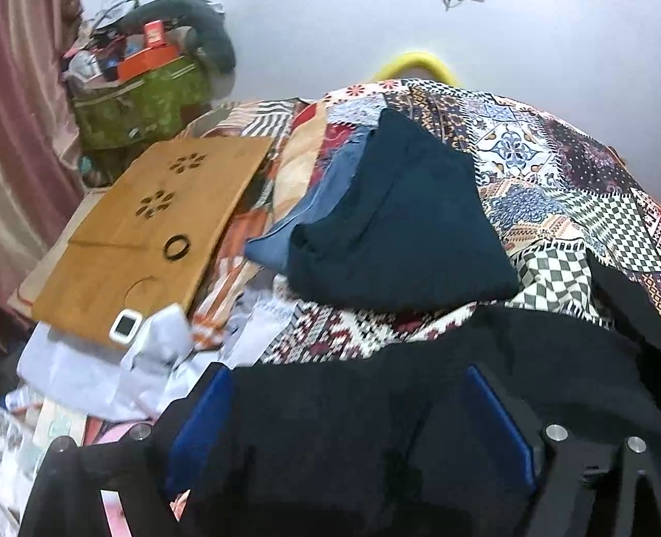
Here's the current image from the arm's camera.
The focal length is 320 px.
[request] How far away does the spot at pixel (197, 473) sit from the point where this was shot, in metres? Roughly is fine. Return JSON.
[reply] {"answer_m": 0.07}
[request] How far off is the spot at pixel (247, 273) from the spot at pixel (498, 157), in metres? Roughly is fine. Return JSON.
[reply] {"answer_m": 0.51}
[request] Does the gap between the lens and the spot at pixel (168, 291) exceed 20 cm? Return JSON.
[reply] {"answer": true}
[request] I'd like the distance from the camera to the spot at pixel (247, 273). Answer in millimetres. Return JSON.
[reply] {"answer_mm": 443}
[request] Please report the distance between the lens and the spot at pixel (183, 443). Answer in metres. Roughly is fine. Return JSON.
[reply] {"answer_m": 0.07}
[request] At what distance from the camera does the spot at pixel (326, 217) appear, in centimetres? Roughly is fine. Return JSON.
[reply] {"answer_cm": 37}
